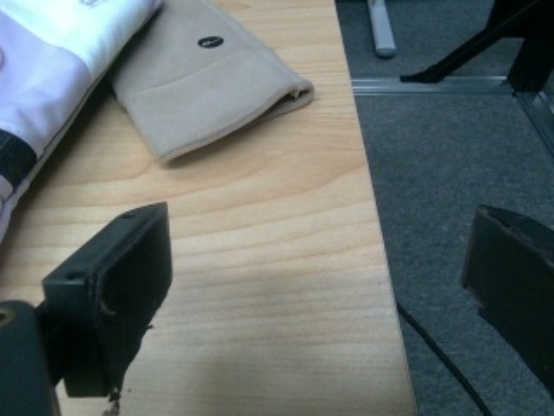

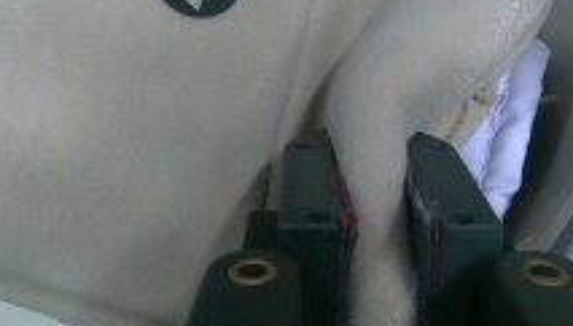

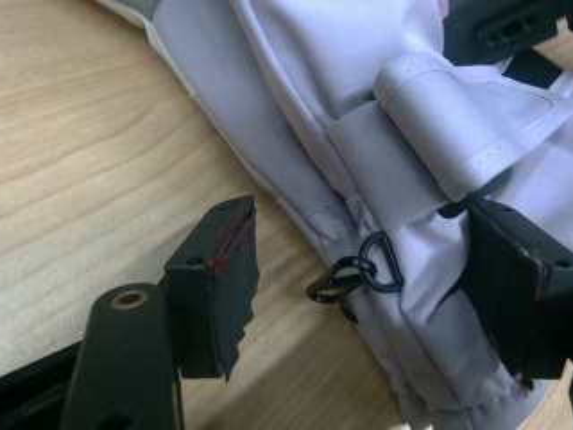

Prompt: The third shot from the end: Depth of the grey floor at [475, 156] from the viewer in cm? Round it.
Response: Roughly 104cm.

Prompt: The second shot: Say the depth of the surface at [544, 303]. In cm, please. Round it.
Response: Approximately 7cm.

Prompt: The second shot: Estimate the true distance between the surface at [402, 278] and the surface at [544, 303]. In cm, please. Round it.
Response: roughly 2cm

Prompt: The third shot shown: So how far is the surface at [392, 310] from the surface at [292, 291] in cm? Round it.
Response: I'd say 4cm.

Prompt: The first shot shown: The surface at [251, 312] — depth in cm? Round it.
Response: Looks like 12cm.

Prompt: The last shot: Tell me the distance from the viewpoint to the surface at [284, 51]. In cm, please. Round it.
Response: About 8cm from the camera.

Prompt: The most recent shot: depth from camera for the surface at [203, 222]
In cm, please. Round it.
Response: Around 9cm.

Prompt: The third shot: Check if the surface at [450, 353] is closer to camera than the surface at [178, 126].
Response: yes

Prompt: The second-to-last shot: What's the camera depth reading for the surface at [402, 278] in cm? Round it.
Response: Approximately 8cm.

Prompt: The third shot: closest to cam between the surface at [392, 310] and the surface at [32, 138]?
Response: Going with the surface at [392, 310].

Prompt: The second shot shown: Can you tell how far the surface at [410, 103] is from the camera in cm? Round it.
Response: Roughly 10cm.

